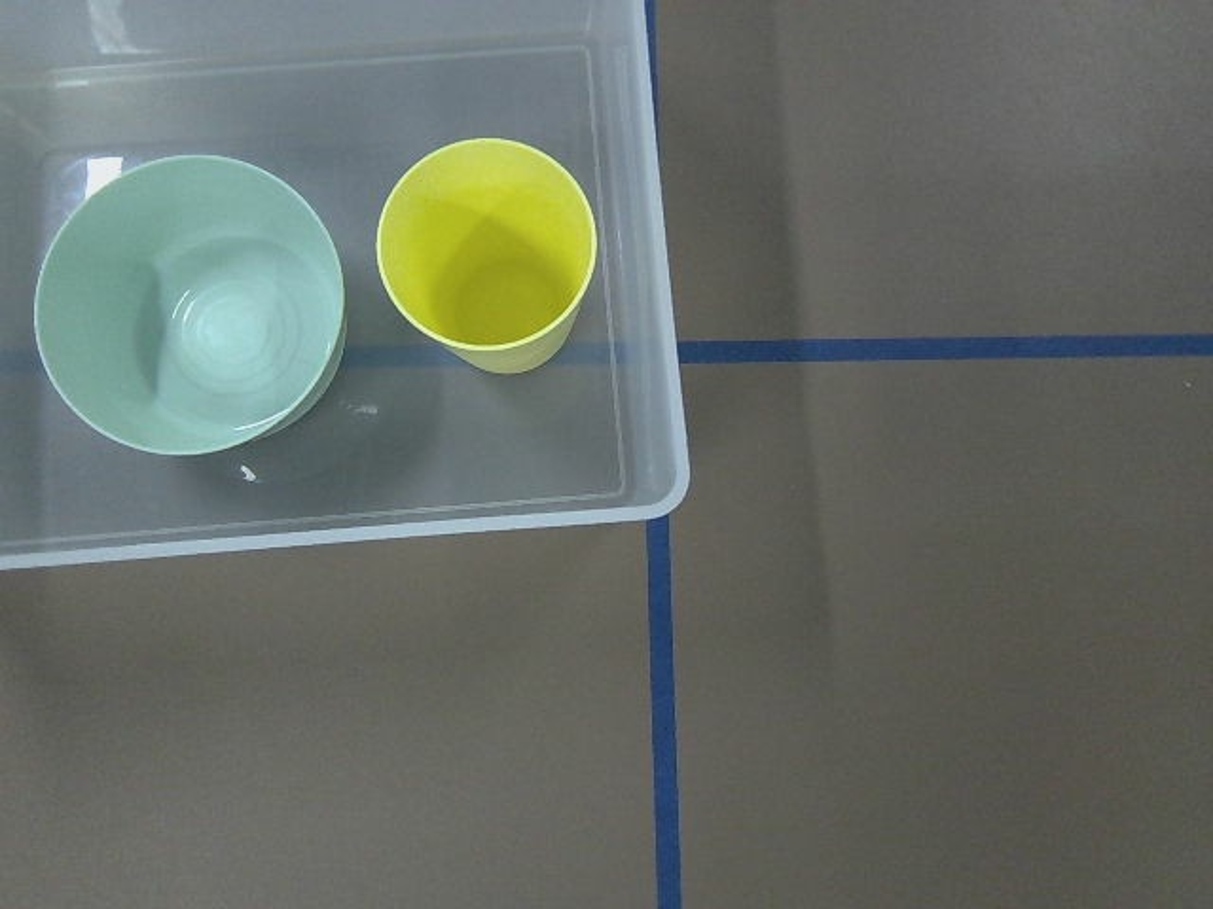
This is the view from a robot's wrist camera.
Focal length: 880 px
Question: Not the length, the width: how wide is the mint-green bowl? (in inches) No need to be exact.
Answer: 5 inches

Question: What distance is the yellow cup from the camera at? (in inches) No need to be exact.
Answer: 15 inches

